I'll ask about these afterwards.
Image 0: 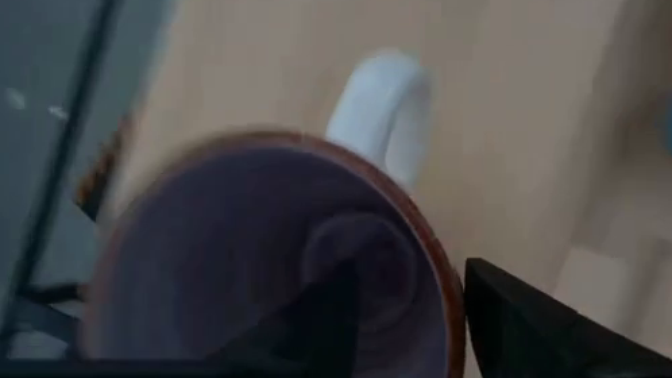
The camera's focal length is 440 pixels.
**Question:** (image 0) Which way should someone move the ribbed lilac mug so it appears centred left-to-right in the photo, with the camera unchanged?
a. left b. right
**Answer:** b

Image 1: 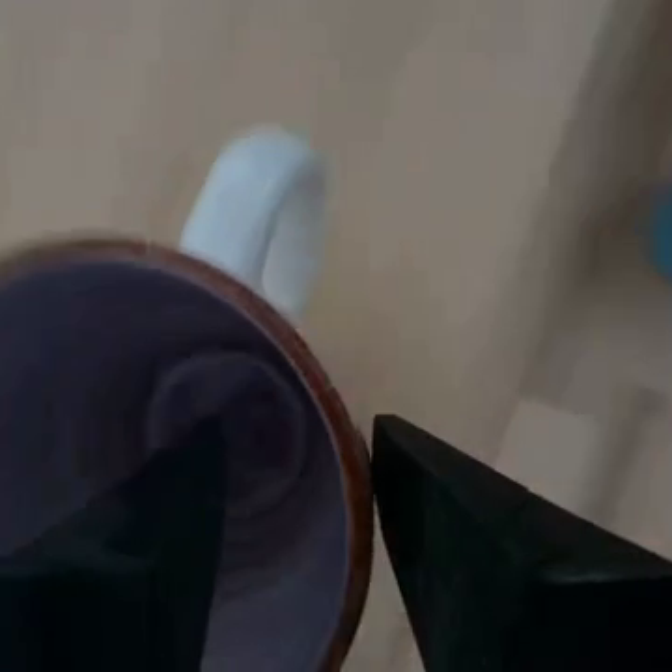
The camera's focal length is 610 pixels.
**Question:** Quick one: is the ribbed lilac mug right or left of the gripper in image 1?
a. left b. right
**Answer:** a

